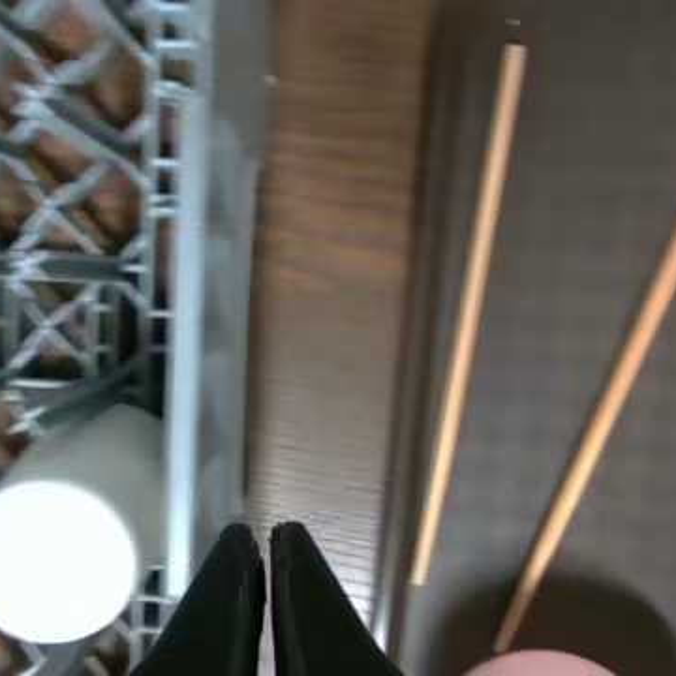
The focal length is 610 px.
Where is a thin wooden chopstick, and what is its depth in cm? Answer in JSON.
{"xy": [515, 49], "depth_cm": 25.7}
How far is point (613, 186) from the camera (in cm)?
25.7
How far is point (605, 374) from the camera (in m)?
0.27
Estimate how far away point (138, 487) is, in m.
0.21
